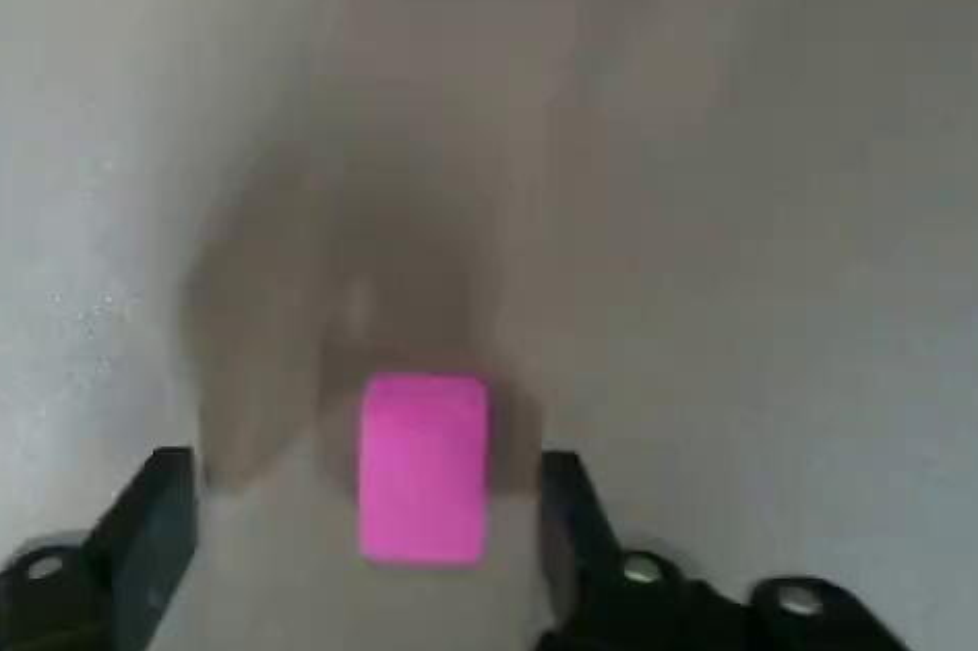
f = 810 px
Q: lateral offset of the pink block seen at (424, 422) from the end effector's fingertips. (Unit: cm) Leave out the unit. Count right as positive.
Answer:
1.1
